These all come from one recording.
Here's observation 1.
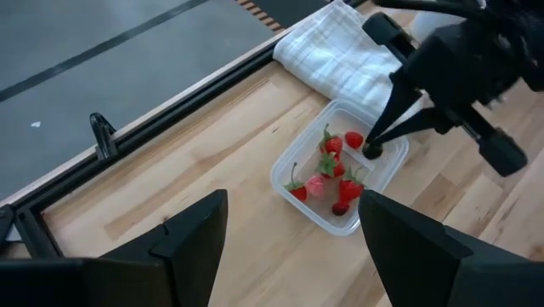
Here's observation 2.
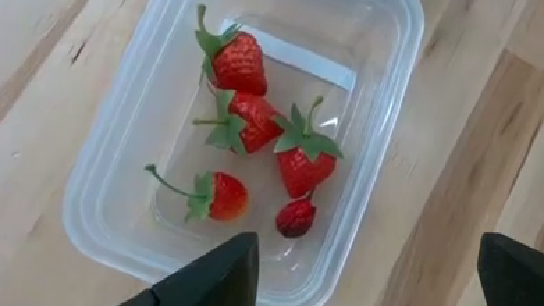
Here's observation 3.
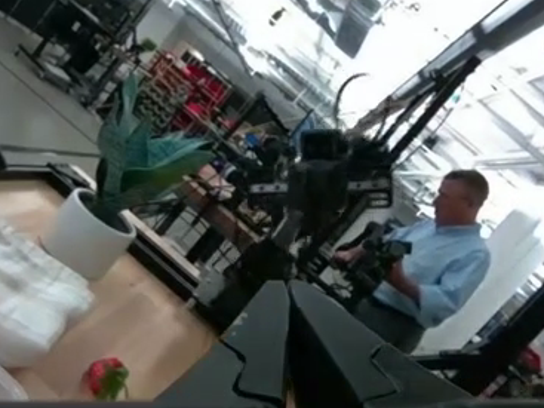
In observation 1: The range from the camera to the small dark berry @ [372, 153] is 40.5 cm.
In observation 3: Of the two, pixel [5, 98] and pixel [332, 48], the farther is pixel [332, 48].
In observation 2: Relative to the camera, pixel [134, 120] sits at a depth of 22.1 cm.
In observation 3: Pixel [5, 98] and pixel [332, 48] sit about 317.1 cm from each other.
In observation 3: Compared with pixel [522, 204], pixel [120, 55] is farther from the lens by 75.0 cm.
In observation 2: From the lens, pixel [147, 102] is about 22.5 cm away.
